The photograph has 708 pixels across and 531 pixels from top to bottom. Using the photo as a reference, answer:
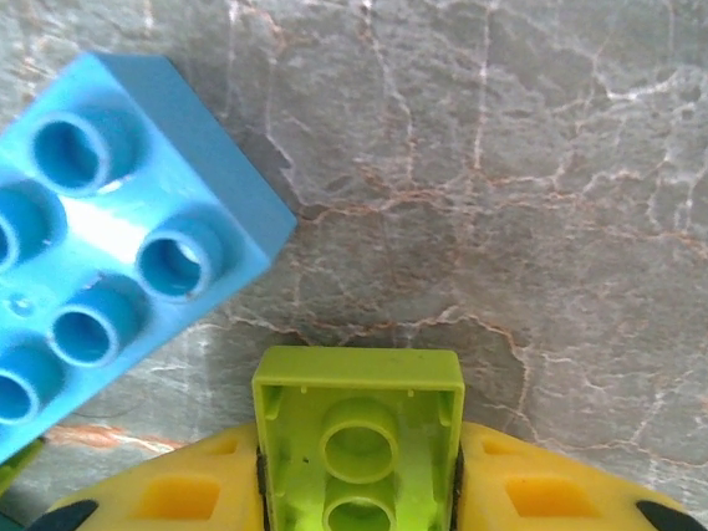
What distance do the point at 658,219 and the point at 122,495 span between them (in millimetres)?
88

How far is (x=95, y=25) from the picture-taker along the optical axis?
0.070 meters

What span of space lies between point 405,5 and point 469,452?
0.221ft

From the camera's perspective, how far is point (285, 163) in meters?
0.075

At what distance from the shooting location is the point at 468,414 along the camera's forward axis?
90 millimetres

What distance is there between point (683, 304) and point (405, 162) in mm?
52

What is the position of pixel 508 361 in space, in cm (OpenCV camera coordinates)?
(2.7, 1.7, 8.6)

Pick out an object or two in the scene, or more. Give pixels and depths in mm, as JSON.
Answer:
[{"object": "lime green lego", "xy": [358, 449], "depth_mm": 80}, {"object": "light blue lego", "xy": [97, 238], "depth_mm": 61}]

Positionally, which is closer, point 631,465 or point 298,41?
point 298,41

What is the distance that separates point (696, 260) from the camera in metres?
0.077

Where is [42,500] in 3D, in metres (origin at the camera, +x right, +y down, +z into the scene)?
(-0.068, 0.051, 0.106)

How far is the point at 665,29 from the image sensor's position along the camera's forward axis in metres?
0.065

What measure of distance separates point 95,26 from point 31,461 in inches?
3.44

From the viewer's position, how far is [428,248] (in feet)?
0.259

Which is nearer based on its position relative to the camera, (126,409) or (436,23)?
(436,23)

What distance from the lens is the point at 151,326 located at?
0.065 metres

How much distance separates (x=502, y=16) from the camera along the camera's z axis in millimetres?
66
